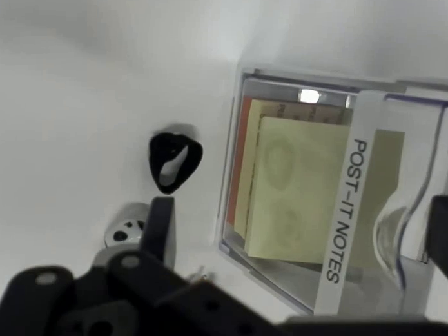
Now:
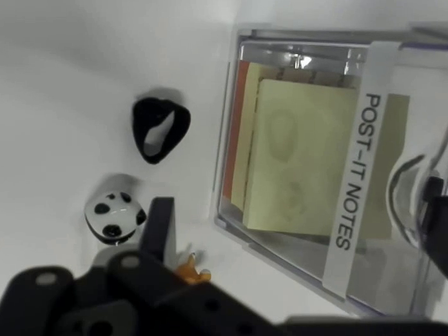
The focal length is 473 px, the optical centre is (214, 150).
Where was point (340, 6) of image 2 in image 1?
[344, 40]
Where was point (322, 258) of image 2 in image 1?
[314, 287]
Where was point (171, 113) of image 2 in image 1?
[184, 148]
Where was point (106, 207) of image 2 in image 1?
[124, 235]
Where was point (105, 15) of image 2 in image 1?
[120, 58]
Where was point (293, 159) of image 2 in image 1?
[291, 194]
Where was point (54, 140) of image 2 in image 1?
[72, 172]
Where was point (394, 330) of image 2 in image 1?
on the gripper
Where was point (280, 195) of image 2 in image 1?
[279, 226]
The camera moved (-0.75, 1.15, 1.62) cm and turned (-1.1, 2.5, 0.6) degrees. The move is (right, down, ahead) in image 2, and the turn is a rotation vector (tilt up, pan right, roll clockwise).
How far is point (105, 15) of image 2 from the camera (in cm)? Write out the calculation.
Same point in image 1: (120, 58)
Lens distortion: small
Corrected for the turn = (120, 58) rotated by (1.1, -2.5, -0.6) degrees = (97, 49)
Parallax in y = 49 - 15 = 34 px
Pixels from centre = 49 - 150 = -101 px
Depth = (focal length × move down - pixels from centre × move ahead) / parallax = (473 × 1.15 - (-101) × 1.62) / 34 = (543.95 - (-163.62)) / 34 = 707.57 / 34 = 20.8 cm
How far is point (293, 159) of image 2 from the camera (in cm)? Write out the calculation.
Same point in image 1: (291, 194)
Lens distortion: small
Corrected for the turn = (291, 194) rotated by (1.1, -2.5, -0.6) degrees = (270, 184)
Parallax in y = 184 - 159 = 25 px
Pixels from centre = 184 - 150 = 34 px
Depth = (focal length × move down - pixels from centre × move ahead) / parallax = (473 × 1.15 - 34 × 1.62) / 25 = (543.95 - 55.08) / 25 = 488.87 / 25 = 19.6 cm
